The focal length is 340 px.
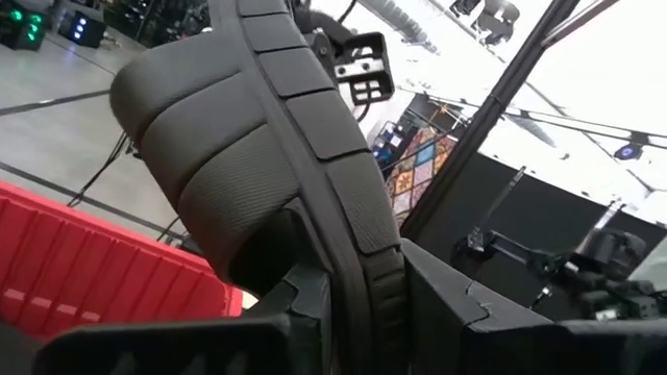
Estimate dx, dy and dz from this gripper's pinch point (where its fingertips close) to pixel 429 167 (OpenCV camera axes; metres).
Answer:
(1.026, -0.281, 3.626)

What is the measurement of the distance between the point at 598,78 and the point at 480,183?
1.456m

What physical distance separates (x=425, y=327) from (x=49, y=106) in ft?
13.272

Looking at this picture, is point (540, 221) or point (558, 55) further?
point (558, 55)

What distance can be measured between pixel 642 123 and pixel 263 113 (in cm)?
376.9

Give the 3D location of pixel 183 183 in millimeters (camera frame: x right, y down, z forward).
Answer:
(-43, -2, 94)

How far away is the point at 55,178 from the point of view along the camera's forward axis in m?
2.266

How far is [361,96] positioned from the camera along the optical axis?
28.6cm

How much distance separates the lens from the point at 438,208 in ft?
2.291

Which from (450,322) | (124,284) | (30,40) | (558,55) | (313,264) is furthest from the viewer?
(30,40)

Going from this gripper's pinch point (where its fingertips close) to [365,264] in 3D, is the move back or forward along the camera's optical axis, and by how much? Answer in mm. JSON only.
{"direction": "back", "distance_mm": 23}

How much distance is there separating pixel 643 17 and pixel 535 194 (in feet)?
5.074

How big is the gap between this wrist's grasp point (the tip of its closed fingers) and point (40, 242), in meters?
0.506

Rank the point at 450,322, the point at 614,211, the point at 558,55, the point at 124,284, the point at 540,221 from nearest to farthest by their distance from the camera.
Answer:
the point at 450,322 → the point at 124,284 → the point at 614,211 → the point at 540,221 → the point at 558,55

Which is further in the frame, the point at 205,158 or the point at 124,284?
the point at 124,284

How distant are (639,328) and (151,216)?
283.7cm

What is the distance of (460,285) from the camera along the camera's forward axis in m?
0.072

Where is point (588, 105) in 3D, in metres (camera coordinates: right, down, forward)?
(2.445, -0.826, 3.237)

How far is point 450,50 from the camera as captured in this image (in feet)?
14.108

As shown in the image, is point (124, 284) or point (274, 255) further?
point (124, 284)

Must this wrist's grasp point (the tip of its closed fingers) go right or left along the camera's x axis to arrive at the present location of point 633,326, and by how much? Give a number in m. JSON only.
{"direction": "right", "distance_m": 0.022}

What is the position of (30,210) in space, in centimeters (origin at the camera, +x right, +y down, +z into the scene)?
(-38.1, 2.5, 41.7)

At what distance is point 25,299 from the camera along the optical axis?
44.3 centimetres

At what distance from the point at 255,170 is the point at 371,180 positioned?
1.25 inches

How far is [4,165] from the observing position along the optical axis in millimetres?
2109

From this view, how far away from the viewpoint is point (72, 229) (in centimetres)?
43.7

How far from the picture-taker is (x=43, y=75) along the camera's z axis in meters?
3.520
